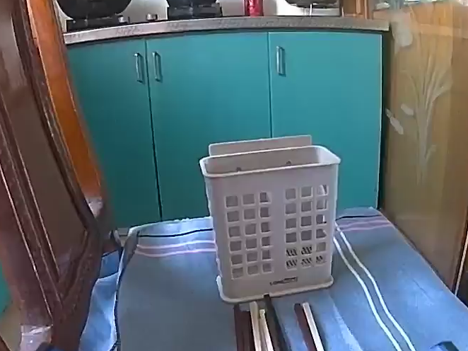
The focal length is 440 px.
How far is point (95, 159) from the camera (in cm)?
55.4
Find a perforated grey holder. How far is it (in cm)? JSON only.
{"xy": [273, 226], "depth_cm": 46.3}
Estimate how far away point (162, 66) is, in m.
1.40
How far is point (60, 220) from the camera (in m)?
0.39
